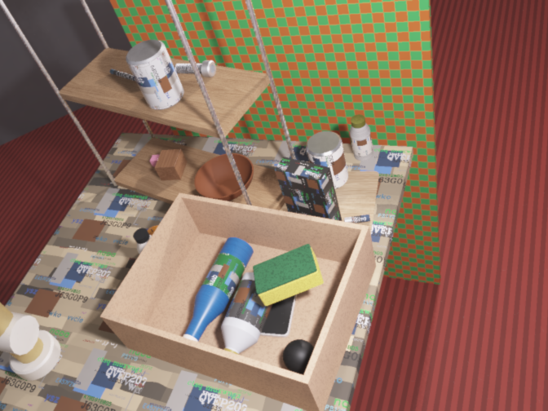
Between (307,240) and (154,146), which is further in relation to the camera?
(154,146)

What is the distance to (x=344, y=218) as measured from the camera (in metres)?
1.154

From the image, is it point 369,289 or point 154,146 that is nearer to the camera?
point 369,289

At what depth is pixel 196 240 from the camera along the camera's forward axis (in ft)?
4.015

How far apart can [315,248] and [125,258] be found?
0.433 metres

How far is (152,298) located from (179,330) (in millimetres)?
89

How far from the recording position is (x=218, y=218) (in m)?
1.160

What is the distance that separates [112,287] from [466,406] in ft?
3.691

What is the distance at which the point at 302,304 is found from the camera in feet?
3.473

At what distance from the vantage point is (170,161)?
4.348 feet

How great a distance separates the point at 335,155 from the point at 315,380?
1.560 ft

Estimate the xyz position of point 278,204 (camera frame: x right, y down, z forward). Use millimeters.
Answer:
(9, -3, 1219)

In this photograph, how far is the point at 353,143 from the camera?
1.241 metres

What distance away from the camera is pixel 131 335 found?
3.310 feet

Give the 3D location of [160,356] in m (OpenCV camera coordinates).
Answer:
(-0.209, 0.278, 1.038)

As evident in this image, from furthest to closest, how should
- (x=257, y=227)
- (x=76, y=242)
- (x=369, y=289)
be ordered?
(x=76, y=242), (x=257, y=227), (x=369, y=289)

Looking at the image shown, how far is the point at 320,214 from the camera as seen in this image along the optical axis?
1123 millimetres

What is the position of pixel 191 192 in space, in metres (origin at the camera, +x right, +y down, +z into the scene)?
(-0.191, -0.031, 1.308)

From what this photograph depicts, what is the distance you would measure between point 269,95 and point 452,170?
41.73 inches

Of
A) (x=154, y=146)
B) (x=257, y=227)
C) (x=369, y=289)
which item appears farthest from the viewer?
(x=154, y=146)

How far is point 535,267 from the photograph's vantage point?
6.425 feet

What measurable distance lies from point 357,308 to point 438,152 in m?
1.543
